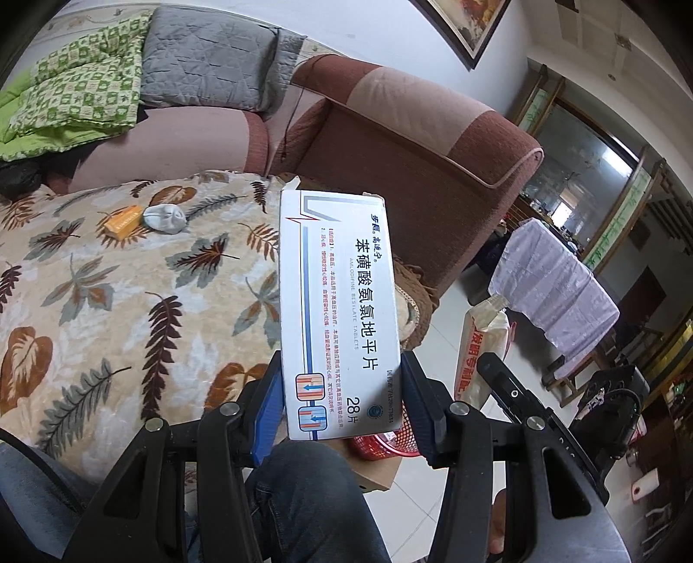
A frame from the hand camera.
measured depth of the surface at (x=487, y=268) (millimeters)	2332
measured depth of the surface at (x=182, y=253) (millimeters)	455
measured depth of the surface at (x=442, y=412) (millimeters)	75
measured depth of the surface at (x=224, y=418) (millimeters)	71
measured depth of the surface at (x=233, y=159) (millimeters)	775
